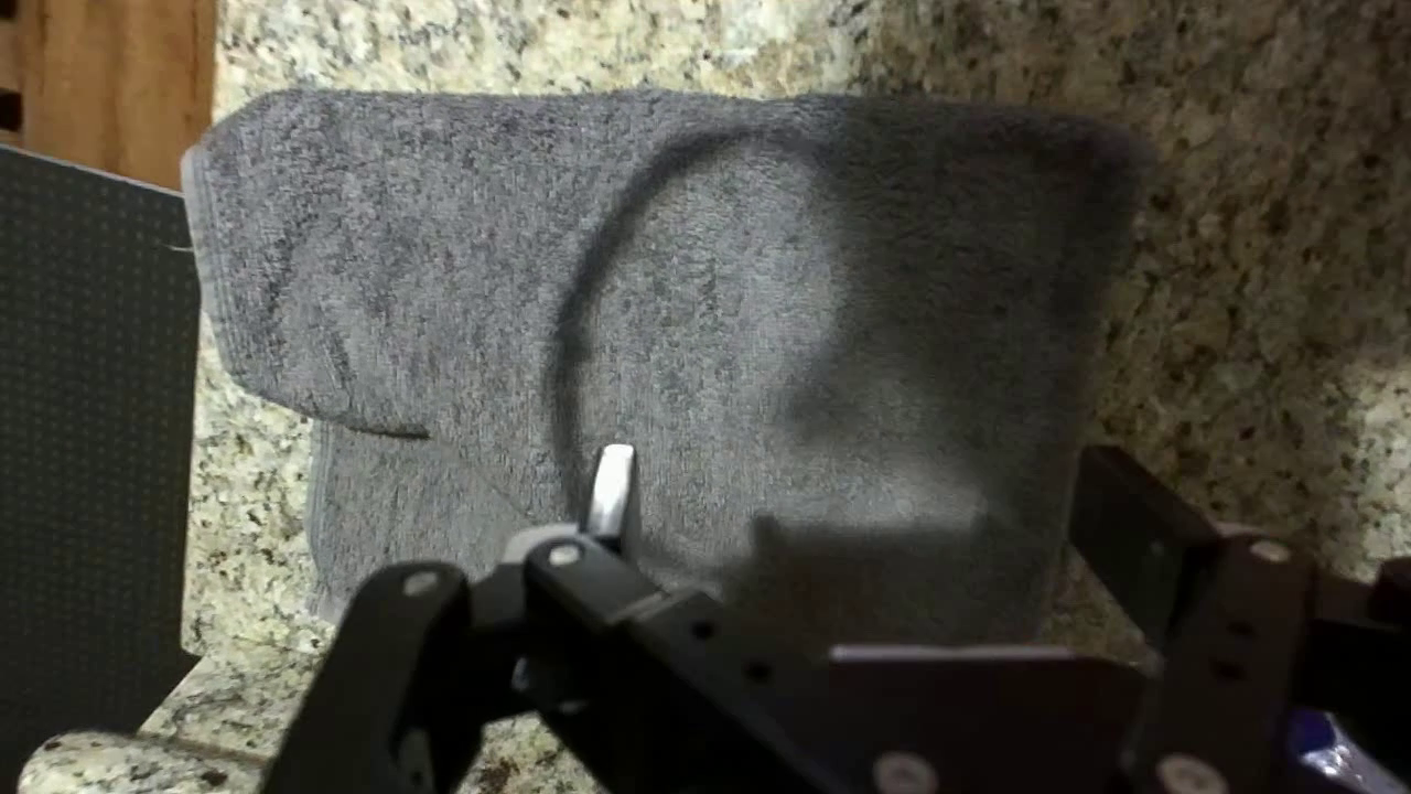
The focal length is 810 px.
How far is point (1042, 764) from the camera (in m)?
0.081
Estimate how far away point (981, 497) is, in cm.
40.4
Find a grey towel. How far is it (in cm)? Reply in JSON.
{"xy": [442, 243], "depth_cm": 37.2}
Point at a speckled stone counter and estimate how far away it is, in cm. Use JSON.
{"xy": [1269, 277], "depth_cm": 37.8}
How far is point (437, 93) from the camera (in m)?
0.349
